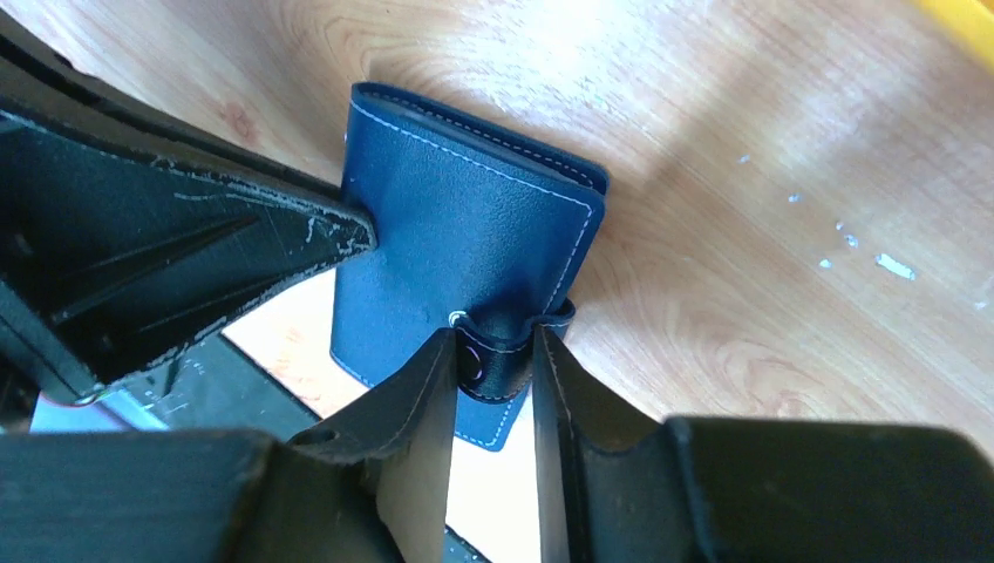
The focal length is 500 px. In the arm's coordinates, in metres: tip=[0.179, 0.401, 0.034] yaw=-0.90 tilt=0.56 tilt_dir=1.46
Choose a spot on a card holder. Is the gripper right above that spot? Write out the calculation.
Card holder: pixel (481, 199)
Spot straight below the gripper: (471, 339)
Offset right in the image ≈ 0.000 m
Offset up in the image ≈ 0.041 m
Image right, in the arm's axes = (cos(yaw), sin(yaw)) = (cos(-0.90), sin(-0.90)) = (0.622, -0.783)
Image up, in the arm's axes = (-sin(yaw), cos(yaw)) = (0.783, 0.622)
Move = offset right * image right + offset up * image up = 0.000 * (0.622, -0.783) + 0.041 * (0.783, 0.622) = (0.032, 0.026) m
Target = tip + move = (0.179, 0.401) + (0.032, 0.026) = (0.211, 0.427) m
Distance to move = sqrt(0.032^2 + 0.026^2) = 0.041 m
Lined up (within 0.02 m)? 0.041 >= 0.02, so no
